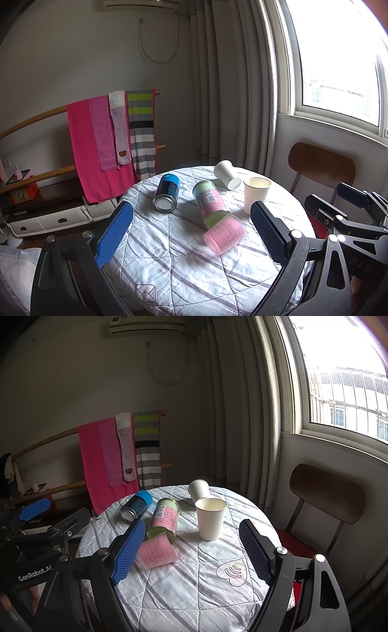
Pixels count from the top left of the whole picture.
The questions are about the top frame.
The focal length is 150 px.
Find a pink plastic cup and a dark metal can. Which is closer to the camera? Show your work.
Pink plastic cup: at (224, 235), depth ≈ 24.3 cm
Dark metal can: at (167, 193), depth ≈ 37.1 cm
Comparison: 24.3 < 37.1
Closer: pink plastic cup
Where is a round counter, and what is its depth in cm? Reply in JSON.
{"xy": [184, 265], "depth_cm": 23.2}
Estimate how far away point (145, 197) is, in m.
0.45
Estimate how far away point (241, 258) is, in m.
0.23
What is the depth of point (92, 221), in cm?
106.0
